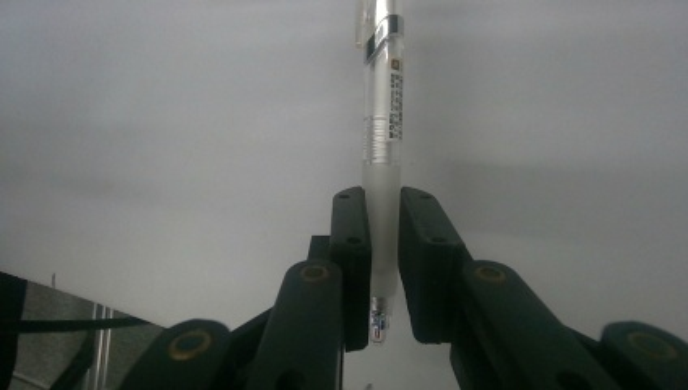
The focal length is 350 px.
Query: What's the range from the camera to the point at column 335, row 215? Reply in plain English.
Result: 85 mm or so.
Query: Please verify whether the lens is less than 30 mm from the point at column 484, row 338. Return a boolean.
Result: false
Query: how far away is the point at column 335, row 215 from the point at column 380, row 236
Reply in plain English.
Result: Roughly 13 mm.
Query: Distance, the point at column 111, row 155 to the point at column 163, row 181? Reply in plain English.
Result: Approximately 40 mm.
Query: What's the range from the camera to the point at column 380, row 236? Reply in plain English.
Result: It's about 88 mm away.
